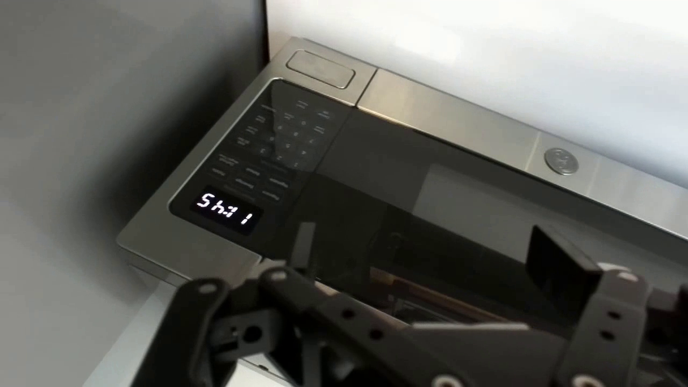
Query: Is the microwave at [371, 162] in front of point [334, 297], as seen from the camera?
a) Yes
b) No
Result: b
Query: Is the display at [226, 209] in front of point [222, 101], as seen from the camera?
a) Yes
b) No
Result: a
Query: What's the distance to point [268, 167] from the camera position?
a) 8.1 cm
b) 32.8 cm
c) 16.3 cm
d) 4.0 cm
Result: b
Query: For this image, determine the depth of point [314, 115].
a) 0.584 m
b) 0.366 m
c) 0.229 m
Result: b
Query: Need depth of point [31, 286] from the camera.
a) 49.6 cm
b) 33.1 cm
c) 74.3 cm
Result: b
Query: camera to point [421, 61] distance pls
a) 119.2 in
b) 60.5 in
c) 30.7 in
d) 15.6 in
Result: d
